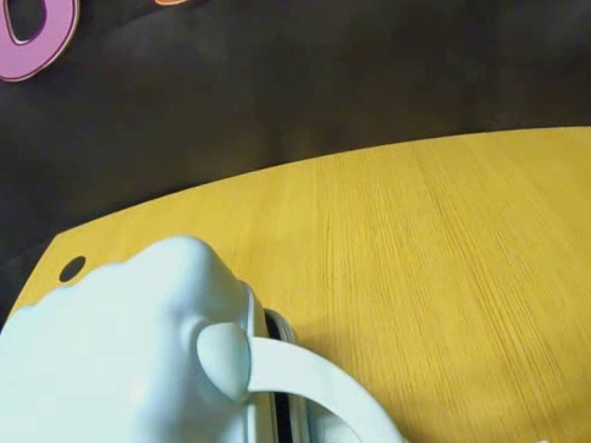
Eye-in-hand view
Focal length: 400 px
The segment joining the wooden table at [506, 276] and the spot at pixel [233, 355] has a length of 0.265 m.
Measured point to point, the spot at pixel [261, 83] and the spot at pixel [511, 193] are 0.360 m apart.
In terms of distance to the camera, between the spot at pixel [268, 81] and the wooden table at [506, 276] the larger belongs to the spot at pixel [268, 81].
